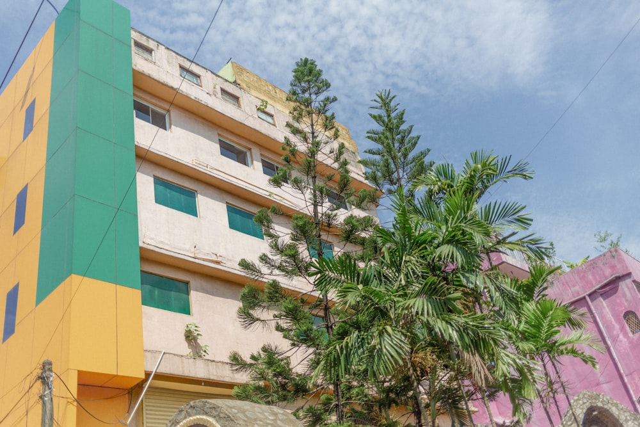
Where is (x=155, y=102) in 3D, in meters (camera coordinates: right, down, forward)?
(-3.72, -2.51, 13.70)

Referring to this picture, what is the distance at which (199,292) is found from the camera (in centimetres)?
1193

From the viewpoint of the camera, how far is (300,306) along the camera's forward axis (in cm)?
1078

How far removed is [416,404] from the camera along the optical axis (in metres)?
10.1

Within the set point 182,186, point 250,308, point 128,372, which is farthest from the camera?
point 182,186

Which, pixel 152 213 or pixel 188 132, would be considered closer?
pixel 152 213

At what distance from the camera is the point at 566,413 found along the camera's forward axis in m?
13.5

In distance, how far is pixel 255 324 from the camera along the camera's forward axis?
41.2ft

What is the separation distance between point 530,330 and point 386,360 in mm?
2867

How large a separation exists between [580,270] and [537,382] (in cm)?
770

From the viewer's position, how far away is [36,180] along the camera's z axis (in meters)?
11.8

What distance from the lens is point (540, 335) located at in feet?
30.0

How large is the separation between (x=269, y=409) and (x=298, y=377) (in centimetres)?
376

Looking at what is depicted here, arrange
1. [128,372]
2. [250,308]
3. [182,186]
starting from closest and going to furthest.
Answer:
[128,372] → [250,308] → [182,186]

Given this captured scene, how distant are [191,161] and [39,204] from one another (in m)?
3.34

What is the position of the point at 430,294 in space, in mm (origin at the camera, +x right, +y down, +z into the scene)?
(1485, 1094, 8172)

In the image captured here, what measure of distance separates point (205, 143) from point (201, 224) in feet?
7.81

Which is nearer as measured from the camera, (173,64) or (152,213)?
(152,213)

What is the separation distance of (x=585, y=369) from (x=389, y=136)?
8.10 metres

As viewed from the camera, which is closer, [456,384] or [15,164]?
[456,384]

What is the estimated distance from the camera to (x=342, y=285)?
28.3ft

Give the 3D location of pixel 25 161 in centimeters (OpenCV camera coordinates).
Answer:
(-609, -108, 1255)

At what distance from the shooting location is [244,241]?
44.2 ft
